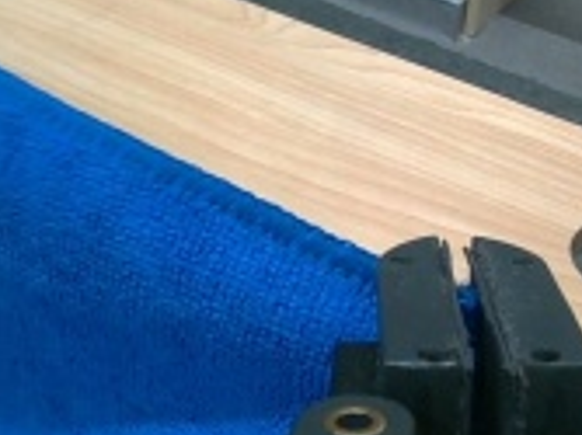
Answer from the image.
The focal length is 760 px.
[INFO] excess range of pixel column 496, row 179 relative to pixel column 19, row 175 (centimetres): 19.6
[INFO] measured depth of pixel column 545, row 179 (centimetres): 36.6
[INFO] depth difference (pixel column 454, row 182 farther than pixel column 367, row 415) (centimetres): 29.4
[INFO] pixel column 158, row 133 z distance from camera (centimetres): 39.5
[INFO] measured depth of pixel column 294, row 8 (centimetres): 166.0
